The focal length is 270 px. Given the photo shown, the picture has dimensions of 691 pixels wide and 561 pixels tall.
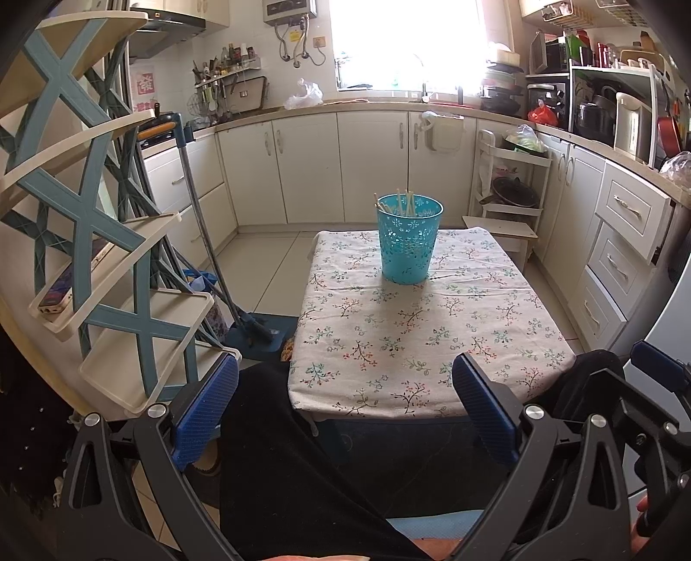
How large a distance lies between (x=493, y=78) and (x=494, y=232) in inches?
40.79

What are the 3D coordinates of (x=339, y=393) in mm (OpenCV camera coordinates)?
(-6, 161, 355)

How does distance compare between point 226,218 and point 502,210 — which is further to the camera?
point 226,218

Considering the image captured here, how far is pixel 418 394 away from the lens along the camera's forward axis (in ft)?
1.131

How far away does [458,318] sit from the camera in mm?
462

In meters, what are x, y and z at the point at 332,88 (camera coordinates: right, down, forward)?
(-0.078, -1.373, 1.540)

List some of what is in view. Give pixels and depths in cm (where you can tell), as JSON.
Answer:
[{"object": "floral cloth", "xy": [428, 337], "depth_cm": 43.6}, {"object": "mop", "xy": [216, 259]}, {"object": "turquoise perforated basket", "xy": [408, 240], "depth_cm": 48.3}]

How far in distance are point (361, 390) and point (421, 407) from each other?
8.9cm

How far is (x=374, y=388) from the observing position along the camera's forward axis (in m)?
0.361

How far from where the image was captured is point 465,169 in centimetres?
127.5

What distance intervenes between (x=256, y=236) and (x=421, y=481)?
166.2 cm

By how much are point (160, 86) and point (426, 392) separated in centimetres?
231.1

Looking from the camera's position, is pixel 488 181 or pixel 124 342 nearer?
pixel 124 342

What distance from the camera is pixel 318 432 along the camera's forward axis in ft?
1.464

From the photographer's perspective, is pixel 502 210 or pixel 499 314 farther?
pixel 502 210

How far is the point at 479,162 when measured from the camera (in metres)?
1.218

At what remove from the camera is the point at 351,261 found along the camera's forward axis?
63.6cm

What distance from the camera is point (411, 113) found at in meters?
1.149
